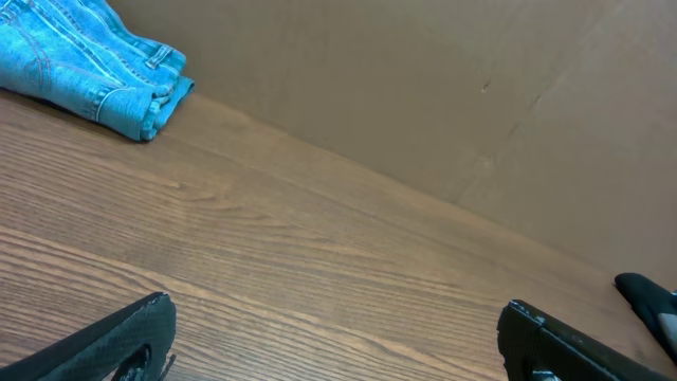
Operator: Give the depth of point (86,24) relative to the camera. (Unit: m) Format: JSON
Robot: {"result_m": 0.418}
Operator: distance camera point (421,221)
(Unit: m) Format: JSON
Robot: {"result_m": 0.565}
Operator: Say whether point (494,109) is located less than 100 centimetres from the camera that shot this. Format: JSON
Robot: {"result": true}
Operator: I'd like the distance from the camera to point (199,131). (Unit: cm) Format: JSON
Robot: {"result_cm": 47.0}
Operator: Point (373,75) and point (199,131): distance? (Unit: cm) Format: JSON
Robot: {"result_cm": 28.3}
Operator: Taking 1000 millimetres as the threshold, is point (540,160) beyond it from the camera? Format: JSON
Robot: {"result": false}
